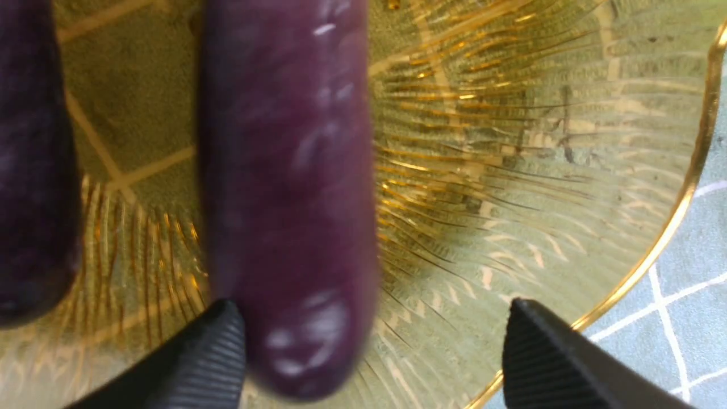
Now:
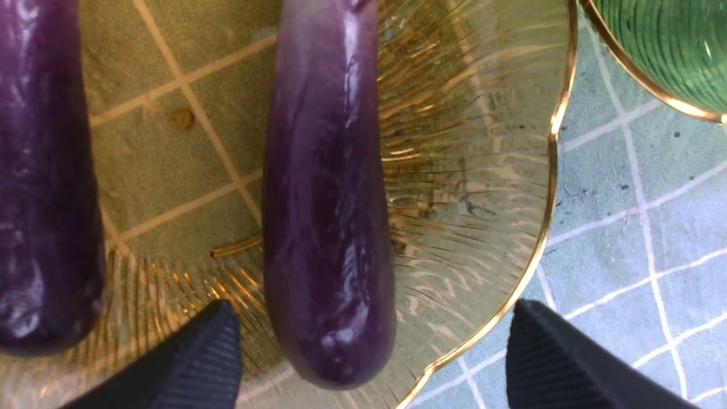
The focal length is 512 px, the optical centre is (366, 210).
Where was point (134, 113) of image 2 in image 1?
[139, 14]
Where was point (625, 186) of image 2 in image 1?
out of view
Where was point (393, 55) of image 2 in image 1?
out of view
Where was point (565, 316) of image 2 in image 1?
[670, 297]
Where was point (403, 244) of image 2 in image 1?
[478, 201]
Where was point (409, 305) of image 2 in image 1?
[480, 277]
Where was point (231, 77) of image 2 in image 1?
out of view
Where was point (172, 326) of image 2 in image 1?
[190, 293]
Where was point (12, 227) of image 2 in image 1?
out of view
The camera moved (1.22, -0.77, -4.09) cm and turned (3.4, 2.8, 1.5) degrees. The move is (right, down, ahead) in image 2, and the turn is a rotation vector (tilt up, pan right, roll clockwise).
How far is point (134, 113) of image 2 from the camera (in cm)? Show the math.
Match in image 1: (139, 14)
Lens distortion: small
With the camera's turn undone = (139, 14) rotated by (-3.4, -2.8, -1.5) degrees = (109, 50)
Shift in y = 50 − 113 = -63 px
Pixels from centre = 50 − 210 = -160 px
Depth = (focal length × move down − pixels from centre × move ahead) ÷ shift = (512 × (-0.77) − (-160) × (-4.09)) ÷ (-63) = (-394.24 − 654.4) ÷ (-63) = -1048.64 ÷ (-63) = 16.6 cm
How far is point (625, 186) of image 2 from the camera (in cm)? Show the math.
Match in image 1: out of view, so can't triangulate
Depth by eye ≈ 21.9 cm
